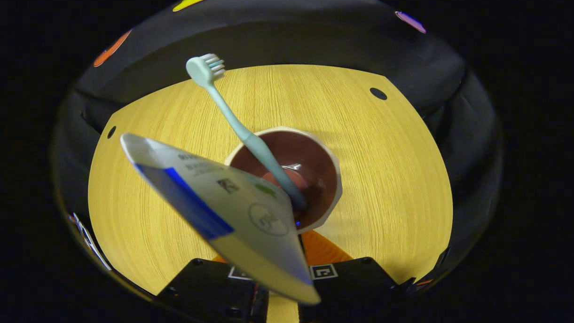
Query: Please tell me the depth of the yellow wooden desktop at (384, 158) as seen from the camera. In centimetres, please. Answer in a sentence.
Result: The distance from the camera to the yellow wooden desktop at (384, 158) is 36.1 cm.
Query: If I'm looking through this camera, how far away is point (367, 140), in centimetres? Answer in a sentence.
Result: The camera is separated from point (367, 140) by 38.1 cm.
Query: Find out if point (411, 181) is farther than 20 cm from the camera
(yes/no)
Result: yes
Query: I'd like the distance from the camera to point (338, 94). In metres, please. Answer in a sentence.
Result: Point (338, 94) has a depth from the camera of 0.448 m.
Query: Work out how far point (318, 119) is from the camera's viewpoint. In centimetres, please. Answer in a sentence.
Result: The distance from the camera to point (318, 119) is 40.3 cm.
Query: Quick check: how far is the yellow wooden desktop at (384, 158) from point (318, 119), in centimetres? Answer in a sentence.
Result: The vector from the yellow wooden desktop at (384, 158) to point (318, 119) has a length of 22.6 cm.
